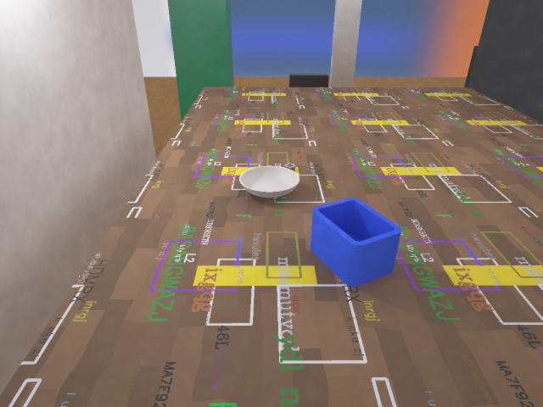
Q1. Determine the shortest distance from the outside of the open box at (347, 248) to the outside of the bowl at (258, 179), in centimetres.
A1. 12 centimetres

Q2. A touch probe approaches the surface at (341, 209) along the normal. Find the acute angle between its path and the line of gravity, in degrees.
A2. 90°

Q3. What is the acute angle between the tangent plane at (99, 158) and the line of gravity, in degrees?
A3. 0°

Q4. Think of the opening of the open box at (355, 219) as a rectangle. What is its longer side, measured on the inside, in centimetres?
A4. 9 centimetres

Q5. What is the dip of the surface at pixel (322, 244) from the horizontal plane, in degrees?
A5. 90°

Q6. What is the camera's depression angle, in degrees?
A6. 29°

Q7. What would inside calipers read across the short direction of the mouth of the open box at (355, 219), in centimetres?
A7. 6 centimetres

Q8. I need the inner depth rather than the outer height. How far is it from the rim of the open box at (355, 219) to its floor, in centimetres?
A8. 5 centimetres

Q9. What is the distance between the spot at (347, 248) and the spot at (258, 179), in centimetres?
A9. 30 centimetres

